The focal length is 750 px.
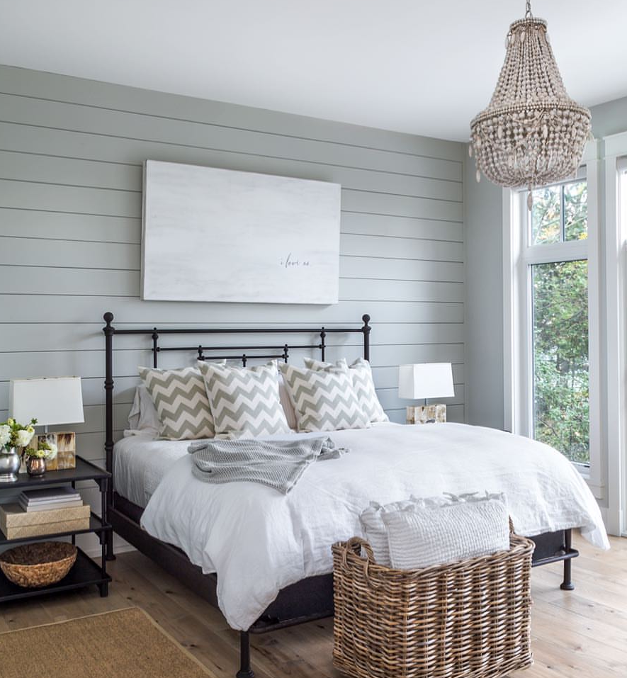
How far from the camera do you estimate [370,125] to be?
5211 mm

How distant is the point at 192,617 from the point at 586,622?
171cm

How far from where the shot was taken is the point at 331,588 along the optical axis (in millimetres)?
2894

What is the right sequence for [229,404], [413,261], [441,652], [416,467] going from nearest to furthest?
[441,652] → [416,467] → [229,404] → [413,261]

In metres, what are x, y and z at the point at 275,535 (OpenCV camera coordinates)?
(-0.13, 0.70, 2.69)

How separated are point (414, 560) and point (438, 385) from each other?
8.82ft

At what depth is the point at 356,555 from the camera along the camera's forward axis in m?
2.61

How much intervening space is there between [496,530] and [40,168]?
308cm

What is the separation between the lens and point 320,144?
507 cm

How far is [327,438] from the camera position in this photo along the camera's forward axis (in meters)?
3.62

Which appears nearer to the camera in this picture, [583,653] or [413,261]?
[583,653]

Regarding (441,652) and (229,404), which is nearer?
(441,652)

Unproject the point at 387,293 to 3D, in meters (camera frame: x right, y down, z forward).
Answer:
(0.53, -0.32, 5.36)

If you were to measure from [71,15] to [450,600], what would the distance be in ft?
9.73

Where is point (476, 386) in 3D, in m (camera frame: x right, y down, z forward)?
(1.23, 0.36, 5.64)

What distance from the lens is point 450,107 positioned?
15.9ft

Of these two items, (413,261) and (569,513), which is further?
(413,261)

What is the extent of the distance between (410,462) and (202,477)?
90cm

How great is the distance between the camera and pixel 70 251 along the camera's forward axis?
13.9 feet

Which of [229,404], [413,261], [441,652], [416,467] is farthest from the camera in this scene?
[413,261]

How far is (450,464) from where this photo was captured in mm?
3330

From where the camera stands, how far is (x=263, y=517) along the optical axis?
2691 millimetres

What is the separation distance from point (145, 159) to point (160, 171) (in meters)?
0.13
